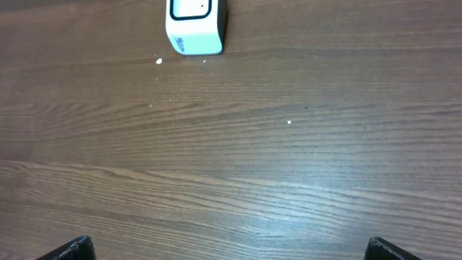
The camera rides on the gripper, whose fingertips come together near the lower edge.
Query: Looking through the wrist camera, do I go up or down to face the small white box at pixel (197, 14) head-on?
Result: Up
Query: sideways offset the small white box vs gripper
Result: 51 millimeters to the left
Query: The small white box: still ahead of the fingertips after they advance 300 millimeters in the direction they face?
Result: Yes
